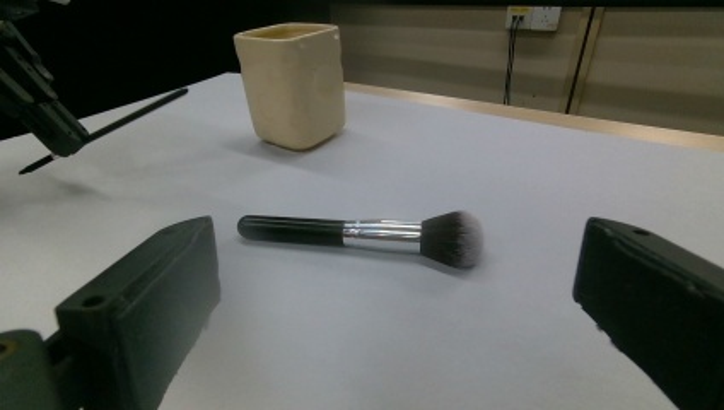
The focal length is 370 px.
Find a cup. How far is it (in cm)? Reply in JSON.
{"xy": [287, 53], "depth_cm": 32.1}
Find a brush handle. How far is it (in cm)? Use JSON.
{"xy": [260, 228], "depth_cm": 25.7}
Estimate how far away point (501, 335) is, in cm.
18.6
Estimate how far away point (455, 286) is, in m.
0.216
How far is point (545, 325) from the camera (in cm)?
19.0
